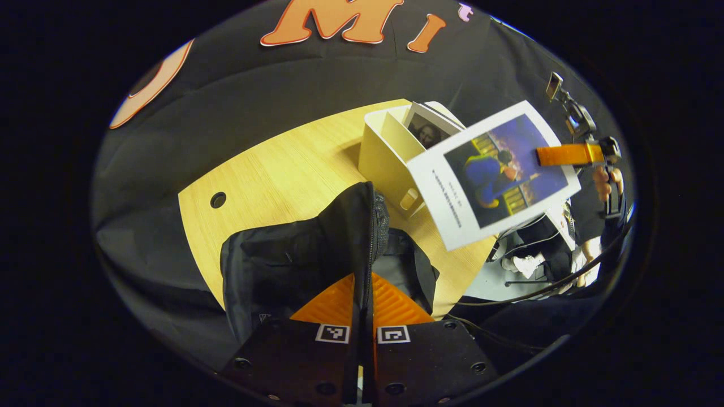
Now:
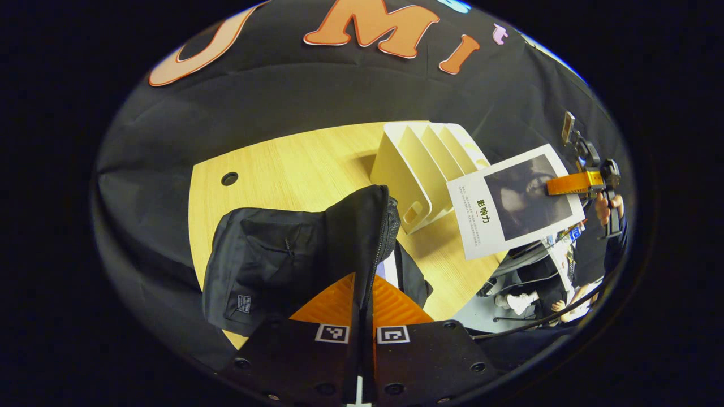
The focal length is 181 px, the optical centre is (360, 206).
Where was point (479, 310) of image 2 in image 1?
[489, 276]
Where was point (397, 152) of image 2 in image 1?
[382, 141]
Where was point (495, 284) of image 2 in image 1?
[499, 248]
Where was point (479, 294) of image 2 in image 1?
[486, 261]
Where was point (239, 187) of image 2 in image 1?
[230, 207]
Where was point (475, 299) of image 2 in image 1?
[483, 267]
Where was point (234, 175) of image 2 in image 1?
[222, 195]
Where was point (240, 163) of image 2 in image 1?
[224, 181]
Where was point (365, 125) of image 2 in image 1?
[341, 115]
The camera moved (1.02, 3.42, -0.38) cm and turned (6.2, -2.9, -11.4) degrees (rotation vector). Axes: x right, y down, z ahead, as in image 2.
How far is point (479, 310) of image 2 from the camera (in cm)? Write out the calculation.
Same point in image 1: (489, 276)
Lens distortion: too large to triangulate
Depth by eye ≈ 109.6 cm
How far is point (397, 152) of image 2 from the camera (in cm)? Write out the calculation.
Same point in image 1: (382, 141)
Lens distortion: too large to triangulate
Depth by eye ≈ 36.8 cm
